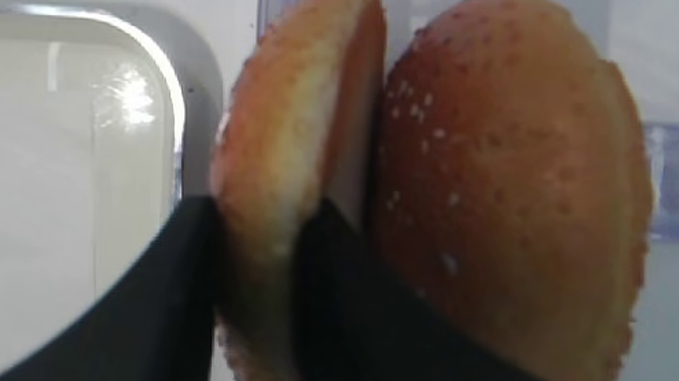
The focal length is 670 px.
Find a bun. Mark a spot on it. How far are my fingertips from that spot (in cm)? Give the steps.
Where the fingertips would meet: pixel (254, 240), depth ~ 12.2 cm
Bun: pixel (514, 197), depth ~ 10.9 cm
Ahead = object depth - fingertip depth = 10.9 - 12.2 = -1.3 cm
Right of the fingertips ~ 4.2 cm
Down from the fingertips ~ -1.0 cm
Total distance = sqrt(ahead**2 + right**2 + down**2) = sqrt((-1.3)**2 + 4.2**2 + (-1.0)**2) = 4.5 cm
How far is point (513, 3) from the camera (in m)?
0.129
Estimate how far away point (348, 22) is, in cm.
12.1
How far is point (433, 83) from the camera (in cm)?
12.8
